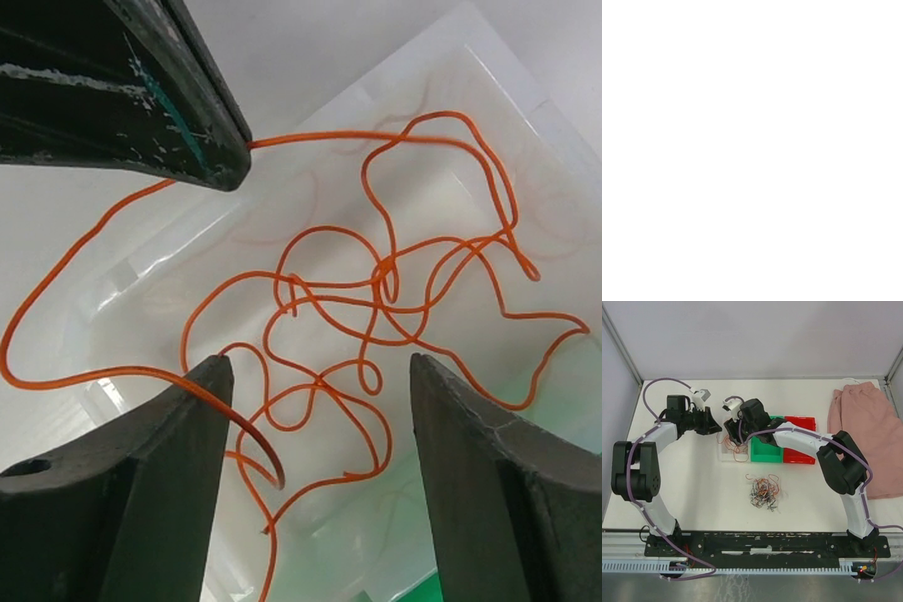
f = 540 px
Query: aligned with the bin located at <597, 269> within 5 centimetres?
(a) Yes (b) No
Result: b
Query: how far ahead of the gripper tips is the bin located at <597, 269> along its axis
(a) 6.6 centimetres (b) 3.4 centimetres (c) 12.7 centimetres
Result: a
